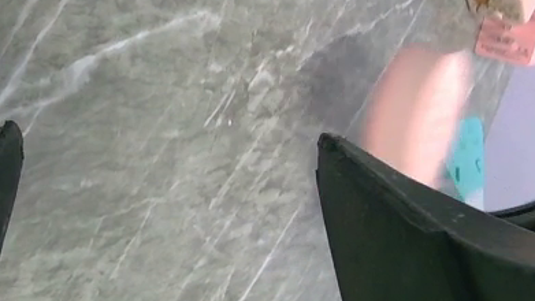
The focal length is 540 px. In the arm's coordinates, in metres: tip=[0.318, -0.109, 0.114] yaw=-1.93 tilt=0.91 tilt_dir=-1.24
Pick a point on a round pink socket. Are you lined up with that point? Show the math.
Round pink socket: pixel (418, 99)
Where the gripper would land if lowered straight down: (1, 57)
Error right in the image: about 0.206 m
Error up in the image: about -0.050 m
Image right, in the arm's axes = (cos(yaw), sin(yaw)) = (cos(-1.93), sin(-1.93)) = (-0.352, -0.936)
Image up, in the arm's axes = (-sin(yaw), cos(yaw)) = (0.936, -0.352)
Move = error right * image right + error up * image up = 0.206 * (-0.352, -0.936) + (-0.050) * (0.936, -0.352) = (-0.119, -0.175) m
Target = tip + move = (0.318, -0.109) + (-0.119, -0.175) = (0.199, -0.284) m
Distance to move = sqrt((-0.119)^2 + (-0.175)^2) = 0.212 m
Lined up (within 0.02 m)? 0.212 >= 0.02, so no
